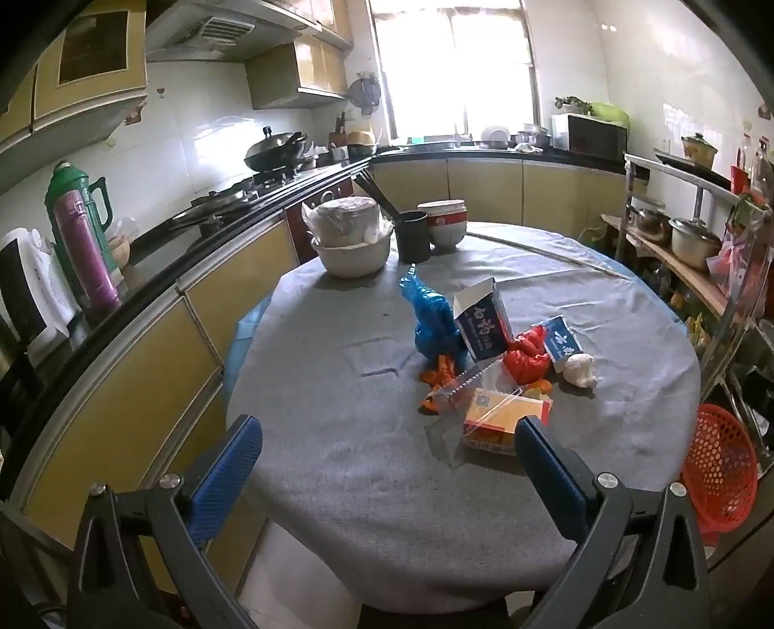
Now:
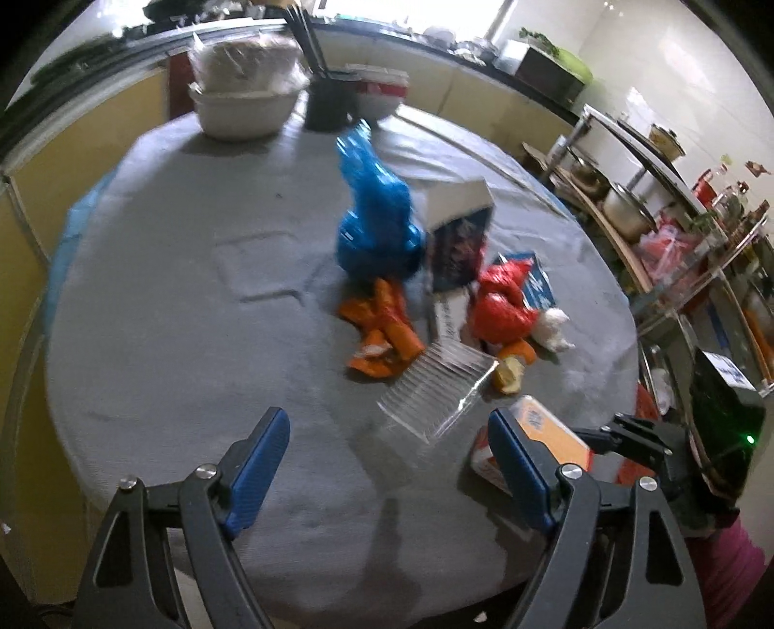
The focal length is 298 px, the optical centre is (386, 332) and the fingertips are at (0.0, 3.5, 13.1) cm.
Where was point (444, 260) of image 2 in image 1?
[475, 336]
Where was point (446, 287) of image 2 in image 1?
[489, 354]
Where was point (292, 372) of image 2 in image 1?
[388, 409]
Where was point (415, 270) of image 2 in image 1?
[464, 347]
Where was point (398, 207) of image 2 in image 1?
[438, 310]
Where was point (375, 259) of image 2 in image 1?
[436, 343]
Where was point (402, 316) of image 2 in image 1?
[451, 374]
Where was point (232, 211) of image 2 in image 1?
[356, 326]
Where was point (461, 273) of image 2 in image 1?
[492, 343]
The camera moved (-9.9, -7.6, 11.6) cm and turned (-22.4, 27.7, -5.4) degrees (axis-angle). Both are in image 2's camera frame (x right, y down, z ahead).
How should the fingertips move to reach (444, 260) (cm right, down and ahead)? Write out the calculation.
Same point in image 1: (475, 336)
Lens distortion: small
Without the rotation = (475, 336) rotated by (22.4, -27.7, 5.4) degrees = (332, 215)
Disparity in x = 332 - 444 = -112 px
Pixels from centre = 332 - 386 = -54 px
Depth = (focal length × move right - pixels from centre × move ahead) / disparity = (298 × (-9.9) - (-54) × 11.6) / (-112) = (-2950.2 - (-626.4)) / (-112) = -2323.8 / (-112) = 20.7 cm
Right of the camera ≈ 4.2 cm
Down from the camera ≈ -5.2 cm
Offset = (right, down, depth) - fingertips = (4.2, -5.2, 20.7) - (0.0, 3.5, 13.1) = (4.2, -8.7, 7.6) cm
Between the fingers? no
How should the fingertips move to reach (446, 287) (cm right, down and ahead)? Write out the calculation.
Same point in image 1: (489, 354)
Lens distortion: small
Without the rotation = (489, 354) rotated by (22.4, -27.7, 5.4) degrees = (344, 236)
Disparity in x = 344 - 446 = -102 px
Pixels from centre = 344 - 386 = -42 px
Depth = (focal length × move right - pixels from centre × move ahead) / disparity = (298 × (-9.9) - (-42) × 11.6) / (-102) = (-2950.2 - (-487.2)) / (-102) = -2463 / (-102) = 24.1 cm
Right of the camera ≈ 5.0 cm
Down from the camera ≈ -3.7 cm
Offset = (right, down, depth) - fingertips = (5.0, -3.7, 24.1) - (0.0, 3.5, 13.1) = (5.0, -7.2, 11.0) cm
Between the fingers? no
